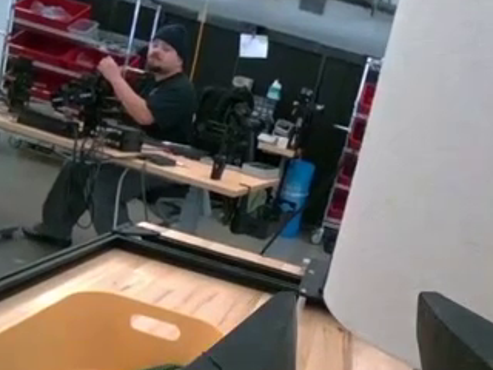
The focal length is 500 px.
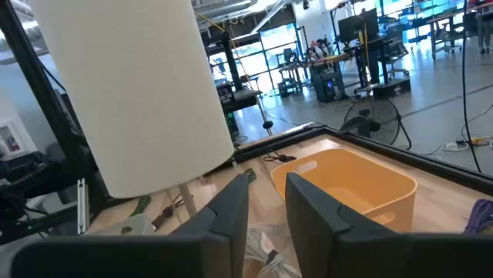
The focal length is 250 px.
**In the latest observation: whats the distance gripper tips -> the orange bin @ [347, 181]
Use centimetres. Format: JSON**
{"estimate_cm": 39}

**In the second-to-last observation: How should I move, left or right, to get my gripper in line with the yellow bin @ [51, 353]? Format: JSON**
{"estimate": "left"}

